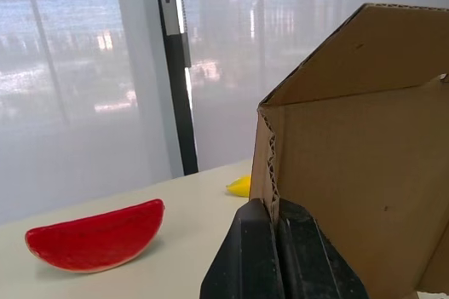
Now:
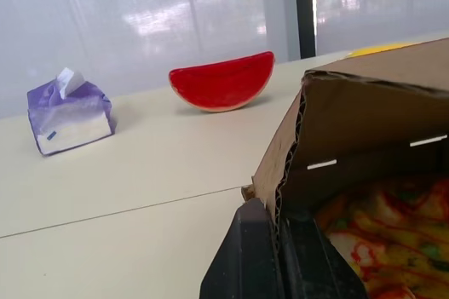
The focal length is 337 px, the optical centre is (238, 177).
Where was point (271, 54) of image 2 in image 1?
[160, 202]
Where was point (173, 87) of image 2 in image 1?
[32, 251]
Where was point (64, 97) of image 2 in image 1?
out of view
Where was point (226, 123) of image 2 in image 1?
[109, 295]
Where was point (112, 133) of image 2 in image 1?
out of view
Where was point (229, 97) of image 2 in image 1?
[111, 254]
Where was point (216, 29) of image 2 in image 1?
[85, 136]
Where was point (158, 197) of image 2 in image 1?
out of view
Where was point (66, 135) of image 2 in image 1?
out of view
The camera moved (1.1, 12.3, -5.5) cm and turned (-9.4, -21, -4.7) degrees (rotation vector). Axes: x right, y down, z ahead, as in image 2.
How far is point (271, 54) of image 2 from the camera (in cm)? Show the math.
Same point in image 1: (160, 202)
Lens distortion: small
Without the rotation = (160, 202) rotated by (9.4, 21, 4.7) degrees = (286, 145)
Disparity in y = 145 - 54 = 91 px
Pixels from centre = 145 - 177 = -32 px
Depth = (focal length × move down - pixels from centre × move ahead) / disparity = (337 × 12.3 - (-32) × (-5.5)) / 91 = (4145.1 - 176) / 91 = 3969.1 / 91 = 43.6 cm
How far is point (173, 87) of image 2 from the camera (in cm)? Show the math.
Same point in image 1: (32, 251)
Lens distortion: small
Without the rotation = (32, 251) rotated by (9.4, 21, 4.7) degrees = (176, 178)
Disparity in y = 178 - 87 = 91 px
Pixels from centre = 178 - 177 = 1 px
Depth = (focal length × move down - pixels from centre × move ahead) / disparity = (337 × 12.3 - 1 × (-5.5)) / 91 = (4145.1 - (-5.5)) / 91 = 4150.6 / 91 = 45.6 cm
